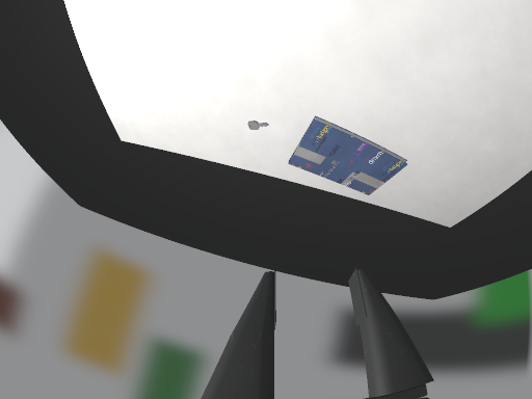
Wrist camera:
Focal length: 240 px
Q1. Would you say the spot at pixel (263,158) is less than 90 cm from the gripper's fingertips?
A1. Yes

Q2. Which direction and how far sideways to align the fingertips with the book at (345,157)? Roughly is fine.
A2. Right: 12 cm

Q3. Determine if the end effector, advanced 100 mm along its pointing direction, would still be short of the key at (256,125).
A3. Yes

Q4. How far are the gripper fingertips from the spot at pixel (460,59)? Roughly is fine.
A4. Around 33 cm

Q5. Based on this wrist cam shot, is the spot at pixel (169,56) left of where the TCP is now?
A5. Yes

